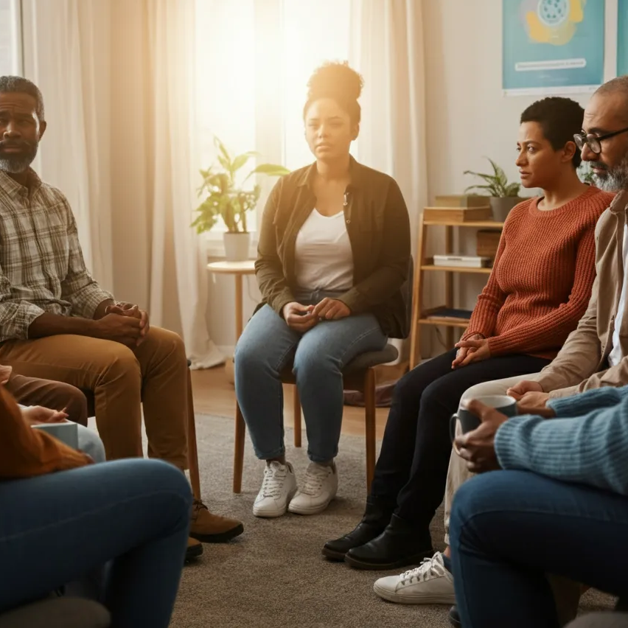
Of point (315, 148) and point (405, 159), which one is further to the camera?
point (405, 159)

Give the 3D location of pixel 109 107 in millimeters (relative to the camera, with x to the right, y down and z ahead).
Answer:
(-1143, -1155, 5251)

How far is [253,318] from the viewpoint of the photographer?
3013 mm

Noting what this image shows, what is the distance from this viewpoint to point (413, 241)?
496cm

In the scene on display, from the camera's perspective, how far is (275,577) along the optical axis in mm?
2385

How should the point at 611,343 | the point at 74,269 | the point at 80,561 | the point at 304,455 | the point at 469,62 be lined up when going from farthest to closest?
the point at 469,62 > the point at 304,455 > the point at 74,269 > the point at 611,343 > the point at 80,561

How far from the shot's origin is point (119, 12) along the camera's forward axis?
5210 mm

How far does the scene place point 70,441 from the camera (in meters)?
1.47

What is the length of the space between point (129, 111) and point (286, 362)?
2877 millimetres

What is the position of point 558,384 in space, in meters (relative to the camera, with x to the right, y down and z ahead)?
(0.57, 0.16, 2.21)

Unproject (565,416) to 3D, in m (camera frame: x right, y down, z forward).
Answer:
(0.41, 0.16, 1.53)

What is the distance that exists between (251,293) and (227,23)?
4.93ft

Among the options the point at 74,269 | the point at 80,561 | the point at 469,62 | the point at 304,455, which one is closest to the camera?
the point at 80,561

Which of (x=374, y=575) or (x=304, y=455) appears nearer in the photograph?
(x=374, y=575)

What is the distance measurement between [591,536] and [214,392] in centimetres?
347

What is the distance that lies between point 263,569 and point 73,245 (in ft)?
3.66

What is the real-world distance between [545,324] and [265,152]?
10.0 feet

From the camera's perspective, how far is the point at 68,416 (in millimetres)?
2350

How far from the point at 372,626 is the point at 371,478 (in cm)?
83

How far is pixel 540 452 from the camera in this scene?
4.37 ft

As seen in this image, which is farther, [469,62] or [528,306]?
[469,62]

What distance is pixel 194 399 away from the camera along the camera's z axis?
4.53m

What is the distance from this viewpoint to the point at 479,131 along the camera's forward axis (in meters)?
4.81
